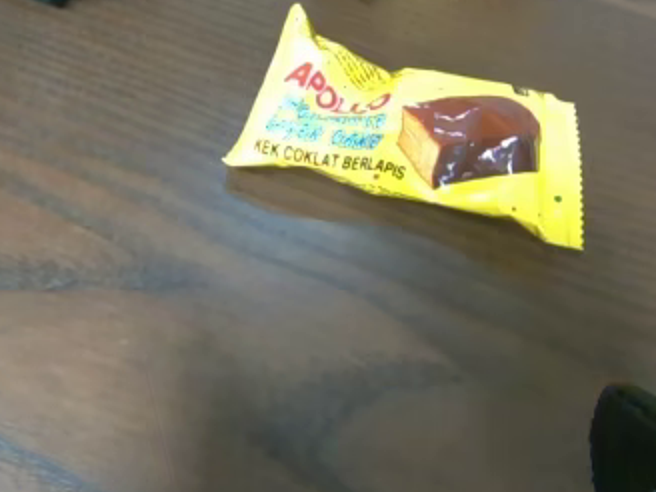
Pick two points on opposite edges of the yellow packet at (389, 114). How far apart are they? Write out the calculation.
Physical size ≈ 10.2 cm
Edges: (263, 84), (578, 161)
Size in the image = √((578 - 263)² + (161 - 84)²) = 324 px
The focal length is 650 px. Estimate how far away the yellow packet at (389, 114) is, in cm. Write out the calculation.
Depth = focal length × physical size / size in the image = 650 × 10.2 / 324 = 20.5 cm
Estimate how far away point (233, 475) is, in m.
0.17
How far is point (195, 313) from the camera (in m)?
0.18
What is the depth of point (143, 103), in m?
0.22
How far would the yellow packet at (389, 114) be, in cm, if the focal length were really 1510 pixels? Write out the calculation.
Depth = focal length × physical size / size in the image = 1510 × 10.2 / 324 = 47.5 cm
